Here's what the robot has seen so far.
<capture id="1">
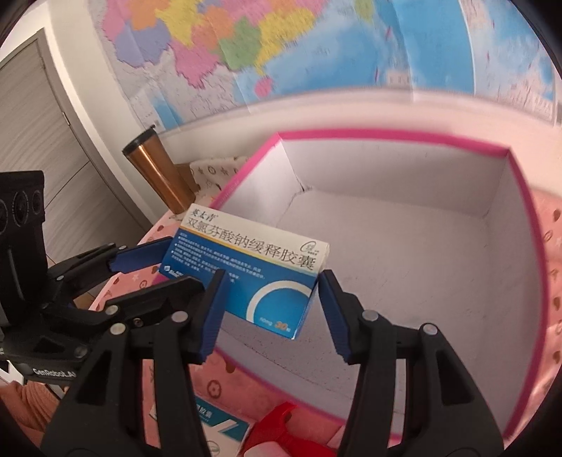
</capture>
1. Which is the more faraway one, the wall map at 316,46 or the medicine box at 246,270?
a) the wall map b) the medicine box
a
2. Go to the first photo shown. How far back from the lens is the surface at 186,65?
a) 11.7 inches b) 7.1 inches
a
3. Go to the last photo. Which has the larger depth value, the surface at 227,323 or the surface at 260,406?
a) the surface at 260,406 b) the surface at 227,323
b
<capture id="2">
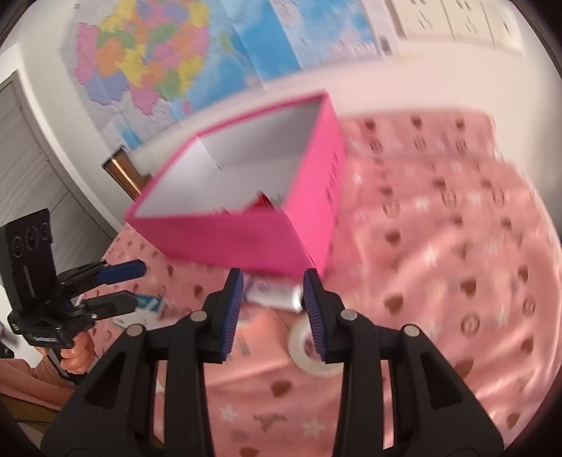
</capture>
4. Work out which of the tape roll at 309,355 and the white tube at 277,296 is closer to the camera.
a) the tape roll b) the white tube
a
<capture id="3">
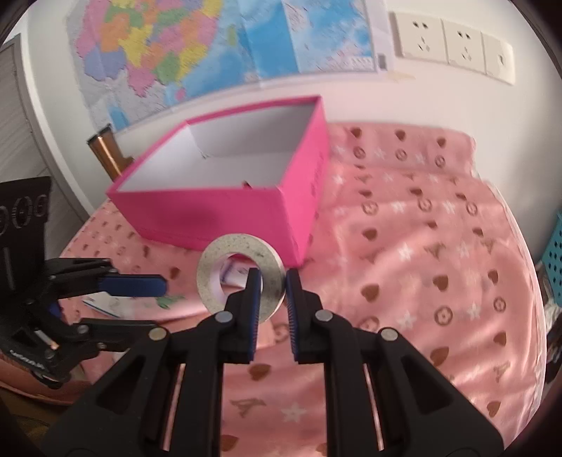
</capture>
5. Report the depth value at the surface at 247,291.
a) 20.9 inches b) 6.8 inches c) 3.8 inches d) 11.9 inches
c
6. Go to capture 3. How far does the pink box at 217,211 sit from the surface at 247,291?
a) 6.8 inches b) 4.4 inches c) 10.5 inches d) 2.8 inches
b
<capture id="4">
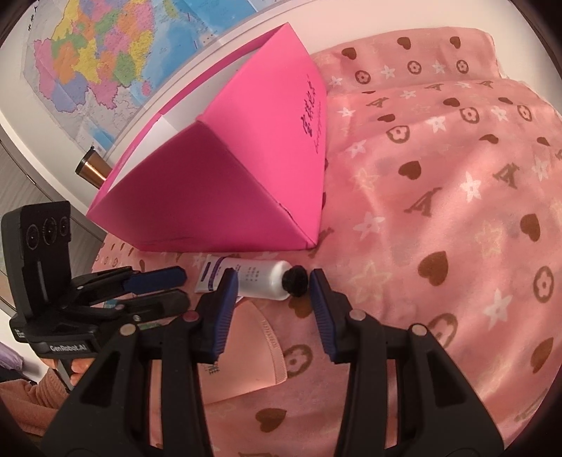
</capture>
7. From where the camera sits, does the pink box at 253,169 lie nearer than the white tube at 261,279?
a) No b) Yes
b
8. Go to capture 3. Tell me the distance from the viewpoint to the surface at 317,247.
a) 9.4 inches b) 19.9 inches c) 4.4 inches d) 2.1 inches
a
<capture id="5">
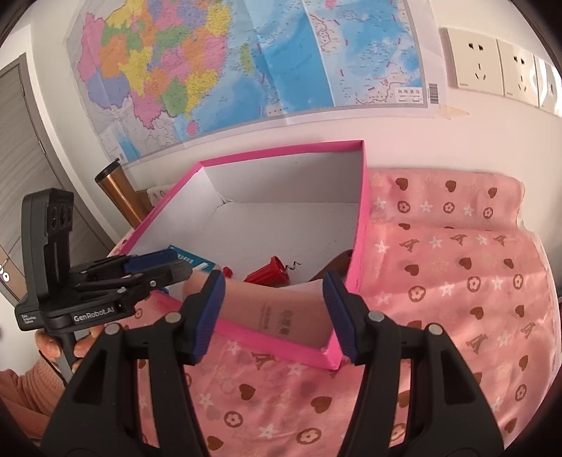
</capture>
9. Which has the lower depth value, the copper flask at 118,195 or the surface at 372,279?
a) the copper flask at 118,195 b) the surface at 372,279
b
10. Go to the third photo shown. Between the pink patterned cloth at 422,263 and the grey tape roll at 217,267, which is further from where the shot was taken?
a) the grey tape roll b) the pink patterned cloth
b
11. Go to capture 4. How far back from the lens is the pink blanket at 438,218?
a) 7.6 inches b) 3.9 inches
b
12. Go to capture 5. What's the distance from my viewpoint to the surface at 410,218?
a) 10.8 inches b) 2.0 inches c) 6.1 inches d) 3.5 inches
a
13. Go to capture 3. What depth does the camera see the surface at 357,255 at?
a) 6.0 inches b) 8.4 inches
b
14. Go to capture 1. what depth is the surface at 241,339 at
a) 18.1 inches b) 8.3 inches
b
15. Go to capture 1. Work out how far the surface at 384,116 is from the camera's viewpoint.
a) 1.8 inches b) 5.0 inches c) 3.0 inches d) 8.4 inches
d
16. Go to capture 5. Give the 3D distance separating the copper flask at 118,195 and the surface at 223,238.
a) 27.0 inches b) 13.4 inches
b
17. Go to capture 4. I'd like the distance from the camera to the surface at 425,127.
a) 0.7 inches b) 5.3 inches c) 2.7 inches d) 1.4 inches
b
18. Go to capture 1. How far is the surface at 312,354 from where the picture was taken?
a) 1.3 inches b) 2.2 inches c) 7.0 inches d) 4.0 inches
c
